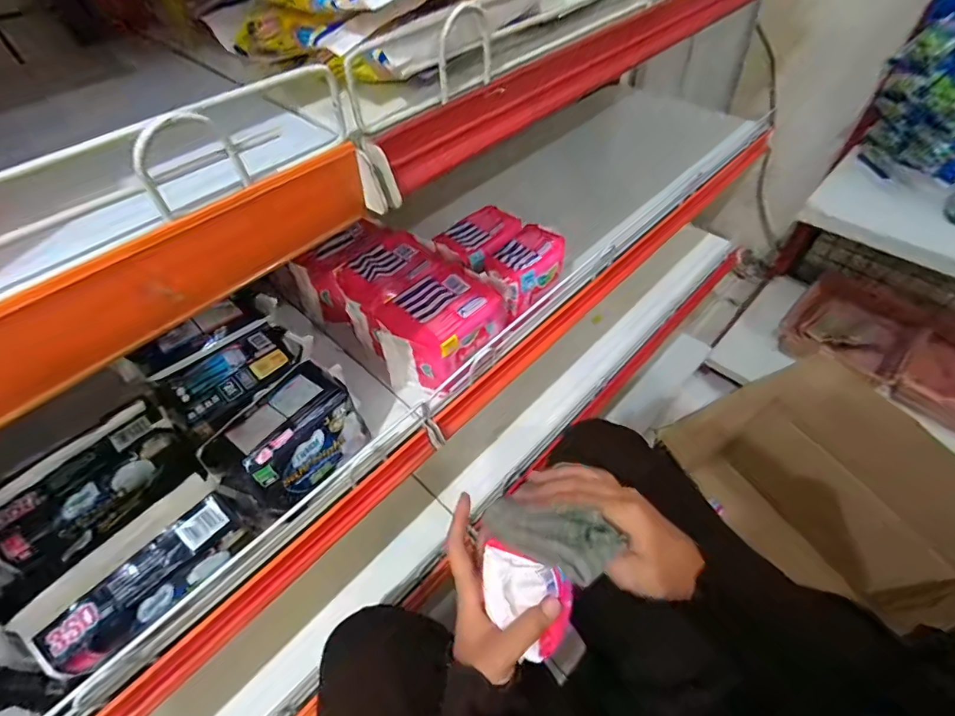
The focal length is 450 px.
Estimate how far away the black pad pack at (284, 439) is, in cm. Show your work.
Endpoints: (218, 490), (344, 386)
True size ≈ 14.8 cm
Size in pixels = √((344 - 218)² + (490 - 386)²) = 163 px
Depth = focal length · true size / size in pixels = 450 · 14.8 / 163 = 40.9 cm
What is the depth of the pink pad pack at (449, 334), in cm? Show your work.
Endpoints: (390, 379), (501, 294)
True size ≈ 15.2 cm
Size in pixels = √((501 - 390)² + (379 - 294)²) = 140 px
Depth = focal length · true size / size in pixels = 450 · 15.2 / 140 = 48.9 cm
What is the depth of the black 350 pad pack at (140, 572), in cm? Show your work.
Endpoints: (42, 663), (254, 499)
True size ≈ 20.2 cm
Size in pixels = √((254 - 42)² + (663 - 499)²) = 268 px
Depth = focal length · true size / size in pixels = 450 · 20.2 / 268 = 33.9 cm
